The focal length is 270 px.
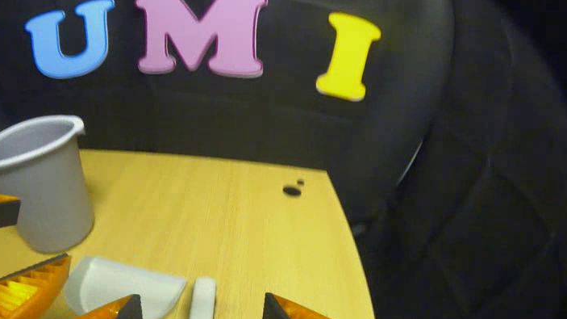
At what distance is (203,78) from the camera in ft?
1.887

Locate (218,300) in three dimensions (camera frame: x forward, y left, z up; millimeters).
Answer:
(300, 78, -220)

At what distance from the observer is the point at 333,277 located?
387 millimetres

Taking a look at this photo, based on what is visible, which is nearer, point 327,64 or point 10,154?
point 10,154

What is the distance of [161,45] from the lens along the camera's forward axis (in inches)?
20.06

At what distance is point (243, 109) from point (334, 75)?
0.249 m

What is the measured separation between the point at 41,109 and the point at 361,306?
0.948 metres

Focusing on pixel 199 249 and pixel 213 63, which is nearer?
pixel 199 249

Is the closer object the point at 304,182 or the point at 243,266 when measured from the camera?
the point at 243,266

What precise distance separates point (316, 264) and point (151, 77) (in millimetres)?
583

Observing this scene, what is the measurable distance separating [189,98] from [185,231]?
0.369 m

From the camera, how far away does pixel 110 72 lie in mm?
515

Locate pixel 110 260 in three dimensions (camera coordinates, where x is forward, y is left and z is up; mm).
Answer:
(305, 263, -175)

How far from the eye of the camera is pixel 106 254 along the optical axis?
0.313 metres

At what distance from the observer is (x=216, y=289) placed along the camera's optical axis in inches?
12.48

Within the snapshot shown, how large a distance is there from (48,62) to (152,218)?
0.581 metres

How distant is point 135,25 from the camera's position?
46.5 centimetres

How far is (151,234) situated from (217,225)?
0.401 feet

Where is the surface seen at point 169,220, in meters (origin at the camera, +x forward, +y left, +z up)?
(0.428, 0.206, -0.124)

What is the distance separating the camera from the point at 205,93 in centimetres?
59.3

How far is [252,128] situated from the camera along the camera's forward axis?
2.150 feet
